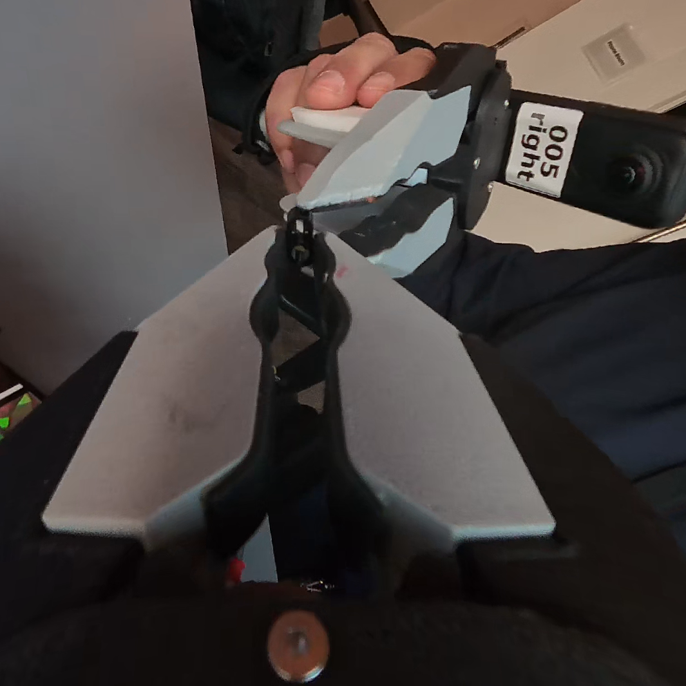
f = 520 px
- The spot at x=309, y=116 and the spot at x=40, y=519: which of them is farther from the lens?
= spot at x=309, y=116
- Does the spot at x=156, y=386 sit beyond the 0.17m mark from the camera? (Y/N)
= N
- For the spot at x=475, y=381 and the spot at x=94, y=134, which is farther from the camera?
= spot at x=94, y=134
- In the actual world, the spot at x=60, y=446 is how far from the spot at x=26, y=19? (Unit: m) No need to be exact. Number only.
= 0.28
- How far back from the lens is the spot at x=60, y=446? (Unit: m) No need to be exact. Number only.
= 0.07
